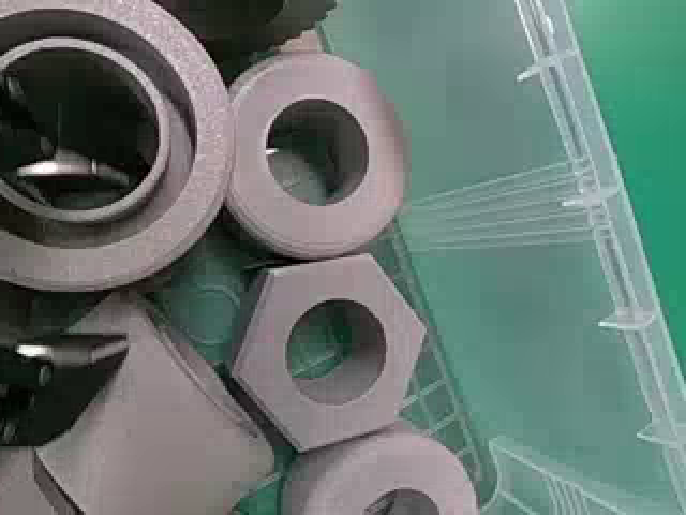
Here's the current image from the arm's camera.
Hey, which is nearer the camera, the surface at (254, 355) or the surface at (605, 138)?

surface at (605, 138)

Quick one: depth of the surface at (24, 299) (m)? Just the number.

0.171

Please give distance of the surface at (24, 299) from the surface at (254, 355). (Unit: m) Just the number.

0.094

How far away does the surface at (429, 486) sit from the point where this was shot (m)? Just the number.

0.233

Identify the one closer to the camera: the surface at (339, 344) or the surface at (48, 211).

surface at (48, 211)

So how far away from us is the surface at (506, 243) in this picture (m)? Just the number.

0.208

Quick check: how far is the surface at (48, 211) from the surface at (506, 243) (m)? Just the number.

0.177

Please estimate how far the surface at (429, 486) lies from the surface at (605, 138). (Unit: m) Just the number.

0.178

